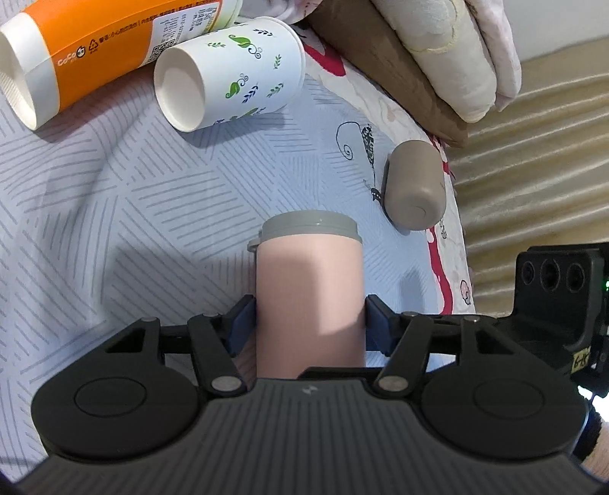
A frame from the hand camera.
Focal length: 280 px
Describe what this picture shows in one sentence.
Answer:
A black gripper holds a pink container with a grey lid above a patterned bedspread where cups and other containers are lying.
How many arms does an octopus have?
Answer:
Eight arms
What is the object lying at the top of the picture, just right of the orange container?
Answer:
It is a white paper cup with a printed leafy pattern.
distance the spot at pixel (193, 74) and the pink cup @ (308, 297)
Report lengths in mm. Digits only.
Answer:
124
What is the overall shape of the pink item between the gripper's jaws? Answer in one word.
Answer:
Cylinder
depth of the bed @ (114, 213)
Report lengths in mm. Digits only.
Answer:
114
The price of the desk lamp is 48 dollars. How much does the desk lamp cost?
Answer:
The desk lamp costs 48 dollars.
